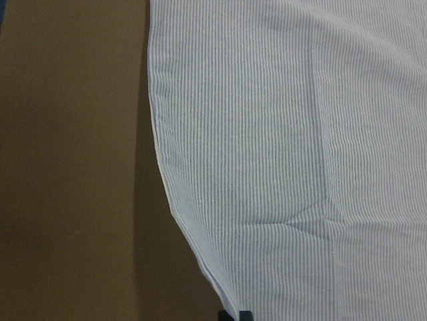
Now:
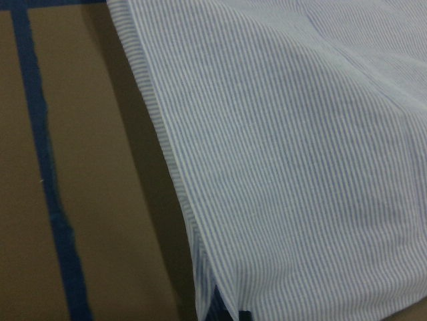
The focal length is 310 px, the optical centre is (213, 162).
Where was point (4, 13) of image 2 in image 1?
out of view
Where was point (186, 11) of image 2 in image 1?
out of view
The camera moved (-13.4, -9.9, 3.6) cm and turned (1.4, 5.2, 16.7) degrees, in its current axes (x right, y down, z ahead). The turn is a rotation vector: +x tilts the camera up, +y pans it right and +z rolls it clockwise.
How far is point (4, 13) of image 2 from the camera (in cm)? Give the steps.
Match in image 1: out of view, so can't triangulate
Depth ≈ 18.6 cm
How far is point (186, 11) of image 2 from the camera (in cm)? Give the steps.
Match in image 1: out of view, so can't triangulate
Depth ≈ 17.6 cm
